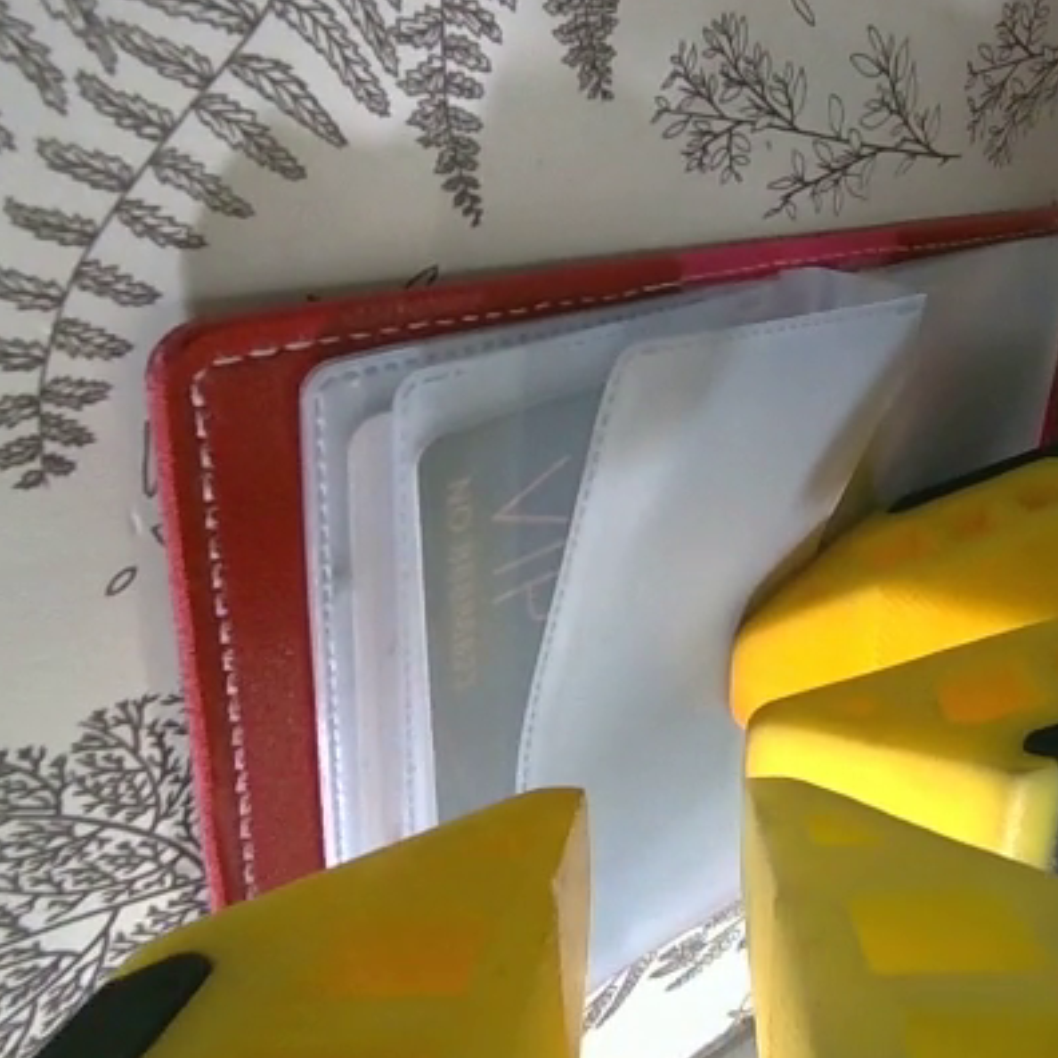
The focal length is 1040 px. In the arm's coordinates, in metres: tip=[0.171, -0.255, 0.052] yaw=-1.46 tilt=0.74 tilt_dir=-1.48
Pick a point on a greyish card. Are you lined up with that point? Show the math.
Greyish card: pixel (484, 599)
Where the gripper would land, going straight down: (462, 665)
Offset right in the picture ≈ 0.004 m
Offset up in the picture ≈ 0.008 m
Picture right, in the arm's axes = (cos(yaw), sin(yaw)) = (cos(-1.46), sin(-1.46)) = (0.111, -0.994)
Picture up, in the arm's axes = (-sin(yaw), cos(yaw)) = (0.994, 0.111)
Move = offset right × picture right + offset up × picture up = 0.004 × (0.111, -0.994) + 0.008 × (0.994, 0.111) = (0.008, -0.003) m
Target = tip + move = (0.171, -0.255) + (0.008, -0.003) = (0.179, -0.258) m
Distance to move = √(0.008² + (-0.003)²) = 0.009 m
Lined up (within 0.02 m)? 0.009 < 0.02, so yes
